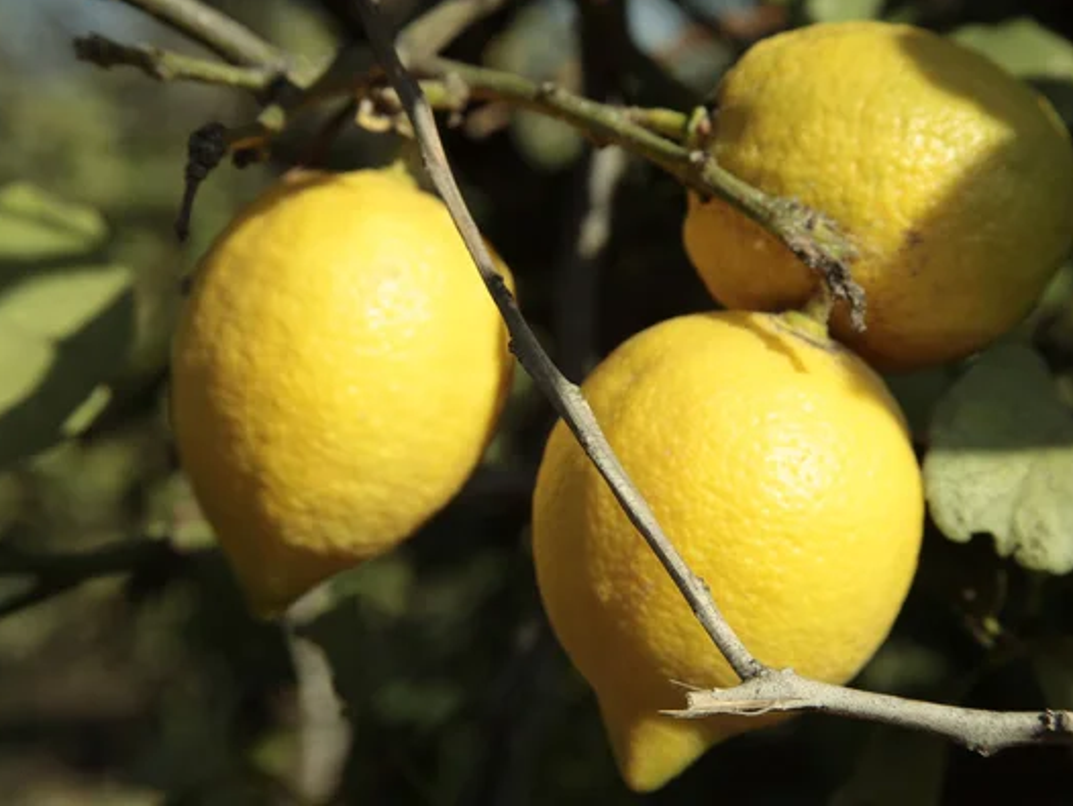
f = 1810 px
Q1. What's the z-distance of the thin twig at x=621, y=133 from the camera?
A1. 35.2 cm.

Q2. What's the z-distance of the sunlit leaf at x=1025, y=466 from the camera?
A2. 35.8 cm.

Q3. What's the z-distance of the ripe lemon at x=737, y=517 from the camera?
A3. 32.9 cm.

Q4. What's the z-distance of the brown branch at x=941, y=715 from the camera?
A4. 28.0 cm.

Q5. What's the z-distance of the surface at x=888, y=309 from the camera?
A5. 35.9 cm.

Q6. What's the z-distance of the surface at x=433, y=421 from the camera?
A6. 35.9 cm.

